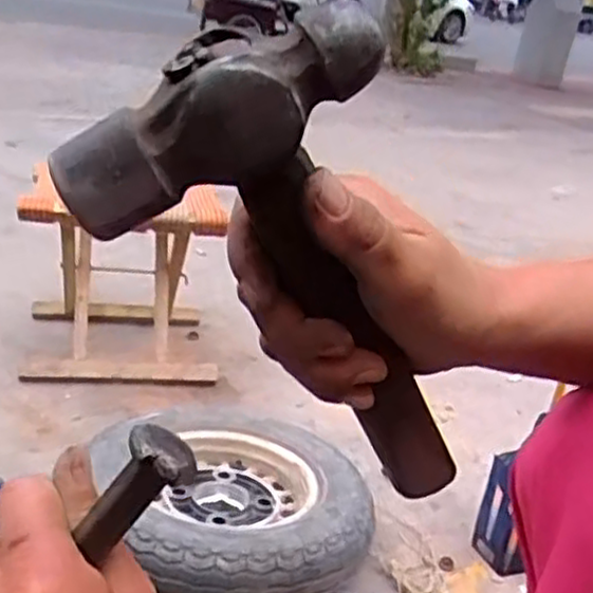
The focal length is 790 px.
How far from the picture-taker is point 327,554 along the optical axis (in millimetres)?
792

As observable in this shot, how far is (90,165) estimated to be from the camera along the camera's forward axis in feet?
0.794

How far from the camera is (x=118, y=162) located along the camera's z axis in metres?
0.240

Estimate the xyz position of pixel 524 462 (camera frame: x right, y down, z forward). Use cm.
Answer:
(12.3, 9.0, 42.8)

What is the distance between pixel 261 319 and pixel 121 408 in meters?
0.884

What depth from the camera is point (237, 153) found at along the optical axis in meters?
0.253

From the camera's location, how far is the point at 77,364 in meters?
1.184

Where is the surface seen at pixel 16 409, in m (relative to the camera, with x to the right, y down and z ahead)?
(-0.400, 0.161, 1.108)

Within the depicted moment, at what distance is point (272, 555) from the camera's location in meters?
0.750

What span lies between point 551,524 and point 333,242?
20.5 cm

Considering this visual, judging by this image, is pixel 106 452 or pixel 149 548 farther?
pixel 106 452

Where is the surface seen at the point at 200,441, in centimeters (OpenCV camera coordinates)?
(-11.9, 17.9, 96.8)

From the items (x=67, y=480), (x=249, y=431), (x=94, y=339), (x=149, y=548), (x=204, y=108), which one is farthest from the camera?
(x=94, y=339)

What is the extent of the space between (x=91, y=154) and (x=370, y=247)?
0.099m

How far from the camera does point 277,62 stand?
0.790ft

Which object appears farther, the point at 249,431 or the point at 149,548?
the point at 249,431

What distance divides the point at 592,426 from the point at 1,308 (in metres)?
1.203

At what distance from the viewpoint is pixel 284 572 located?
752 mm

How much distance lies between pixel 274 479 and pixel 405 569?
184mm

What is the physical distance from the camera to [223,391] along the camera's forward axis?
47.76 inches

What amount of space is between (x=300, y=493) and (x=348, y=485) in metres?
0.066

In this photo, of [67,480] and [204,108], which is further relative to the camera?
[67,480]

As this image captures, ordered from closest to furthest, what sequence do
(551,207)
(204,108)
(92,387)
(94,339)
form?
(204,108) → (92,387) → (94,339) → (551,207)
